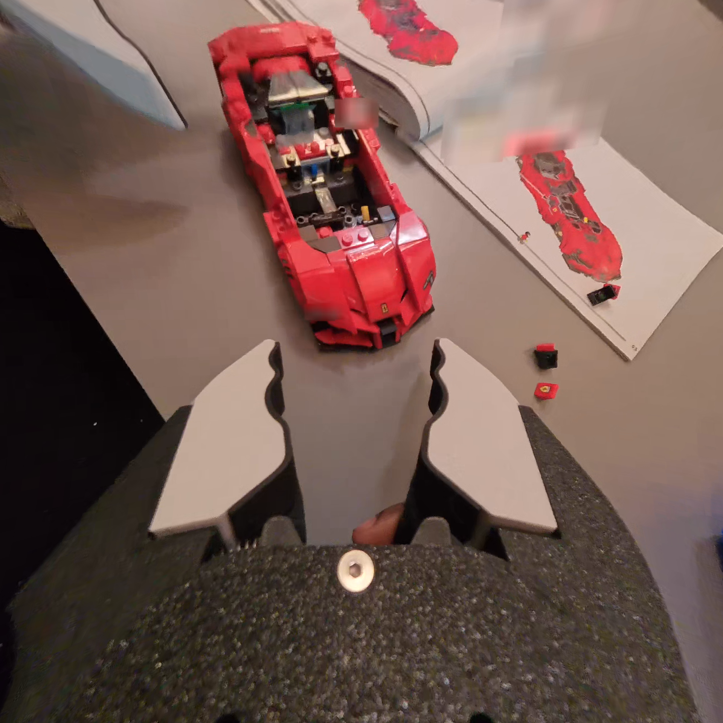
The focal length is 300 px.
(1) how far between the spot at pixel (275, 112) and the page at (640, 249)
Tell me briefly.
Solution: Approximately 23.5 centimetres.
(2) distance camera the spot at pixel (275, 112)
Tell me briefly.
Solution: Estimated at 15.5 centimetres.
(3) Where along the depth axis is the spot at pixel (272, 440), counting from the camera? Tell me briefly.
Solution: Close to 7.8 centimetres.
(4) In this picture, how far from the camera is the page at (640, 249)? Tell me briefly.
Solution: Around 19.6 centimetres.
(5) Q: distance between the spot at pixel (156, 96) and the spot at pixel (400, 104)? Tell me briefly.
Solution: Just about 12.6 centimetres.
